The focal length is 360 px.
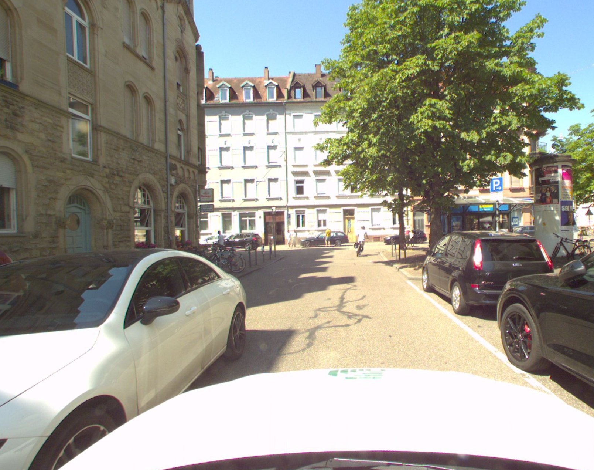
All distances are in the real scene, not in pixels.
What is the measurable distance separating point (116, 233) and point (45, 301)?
38.0ft

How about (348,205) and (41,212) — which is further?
(348,205)

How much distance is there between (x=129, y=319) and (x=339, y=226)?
1472 inches

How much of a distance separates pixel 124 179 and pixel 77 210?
2313 millimetres

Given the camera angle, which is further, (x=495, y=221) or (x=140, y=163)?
(x=495, y=221)

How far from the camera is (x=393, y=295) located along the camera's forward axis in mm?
8417

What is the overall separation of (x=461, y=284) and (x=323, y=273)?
7.83 m

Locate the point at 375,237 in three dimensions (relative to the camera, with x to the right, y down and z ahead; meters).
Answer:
(8.92, 0.30, 38.80)

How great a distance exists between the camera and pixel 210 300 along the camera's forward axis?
3.88 meters

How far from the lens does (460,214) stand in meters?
19.4

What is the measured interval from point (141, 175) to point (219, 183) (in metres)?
25.2

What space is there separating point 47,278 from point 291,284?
783cm

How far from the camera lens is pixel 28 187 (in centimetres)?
1106

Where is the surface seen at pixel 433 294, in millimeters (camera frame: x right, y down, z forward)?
(3419, 1459, 8504)

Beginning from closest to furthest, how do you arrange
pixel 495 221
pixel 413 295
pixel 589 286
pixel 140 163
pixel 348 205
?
1. pixel 589 286
2. pixel 413 295
3. pixel 140 163
4. pixel 495 221
5. pixel 348 205

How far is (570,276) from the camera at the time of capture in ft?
9.73

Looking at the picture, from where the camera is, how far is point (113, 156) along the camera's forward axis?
14.6 meters

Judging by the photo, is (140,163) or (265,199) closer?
(140,163)

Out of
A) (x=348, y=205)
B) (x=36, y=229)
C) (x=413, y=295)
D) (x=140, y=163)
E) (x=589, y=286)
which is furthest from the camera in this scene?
(x=348, y=205)

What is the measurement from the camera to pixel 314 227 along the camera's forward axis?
131ft

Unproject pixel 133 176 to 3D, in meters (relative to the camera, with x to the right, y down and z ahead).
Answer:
(-6.44, -2.37, 15.77)

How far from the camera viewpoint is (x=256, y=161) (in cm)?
4066

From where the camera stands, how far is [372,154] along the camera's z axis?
10558 millimetres
